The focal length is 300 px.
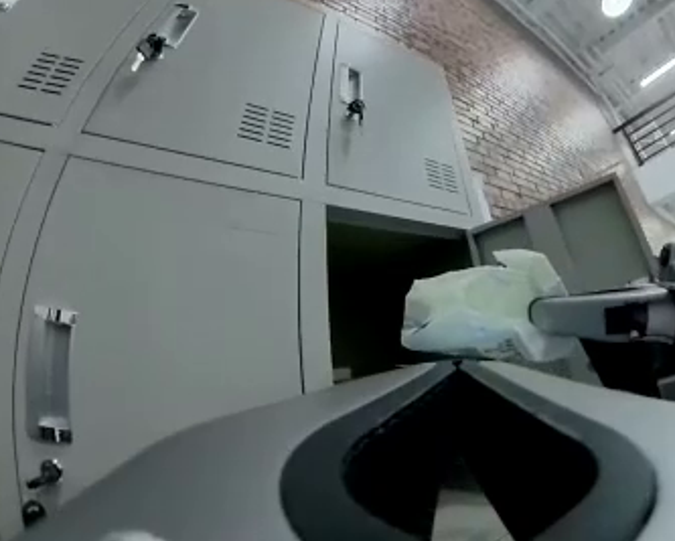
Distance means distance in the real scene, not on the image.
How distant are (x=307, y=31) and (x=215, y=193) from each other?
37.3 cm

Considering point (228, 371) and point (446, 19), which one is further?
point (446, 19)

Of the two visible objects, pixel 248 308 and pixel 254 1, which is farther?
pixel 254 1

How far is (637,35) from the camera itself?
237.8cm

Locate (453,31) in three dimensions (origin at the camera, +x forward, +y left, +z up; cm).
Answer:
(169.9, -71.4, 174.0)

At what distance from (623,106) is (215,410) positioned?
6.633 metres

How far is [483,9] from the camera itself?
7.561ft

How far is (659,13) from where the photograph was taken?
1.872 m

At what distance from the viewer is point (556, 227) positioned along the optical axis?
35.2 centimetres

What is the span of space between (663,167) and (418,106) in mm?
4889

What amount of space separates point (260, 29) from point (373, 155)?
11.42 inches

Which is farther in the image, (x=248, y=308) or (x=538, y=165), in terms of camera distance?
(x=538, y=165)

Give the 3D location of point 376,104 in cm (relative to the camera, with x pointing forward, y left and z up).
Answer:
(48.3, -5.2, 28.5)

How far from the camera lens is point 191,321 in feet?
0.950

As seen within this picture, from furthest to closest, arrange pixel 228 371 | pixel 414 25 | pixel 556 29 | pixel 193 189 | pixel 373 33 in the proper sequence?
pixel 556 29 → pixel 414 25 → pixel 373 33 → pixel 193 189 → pixel 228 371

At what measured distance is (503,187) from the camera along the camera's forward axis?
128.5 cm

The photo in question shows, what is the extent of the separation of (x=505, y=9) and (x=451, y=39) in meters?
2.778

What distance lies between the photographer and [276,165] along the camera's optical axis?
1.228ft

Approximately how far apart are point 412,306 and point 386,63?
0.523 metres

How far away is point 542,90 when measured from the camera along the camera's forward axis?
214.9 centimetres

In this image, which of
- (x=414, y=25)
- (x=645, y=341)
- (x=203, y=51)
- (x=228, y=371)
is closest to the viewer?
(x=645, y=341)

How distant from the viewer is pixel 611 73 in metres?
3.101

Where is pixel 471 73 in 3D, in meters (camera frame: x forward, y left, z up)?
(1.569, -0.779, 1.266)
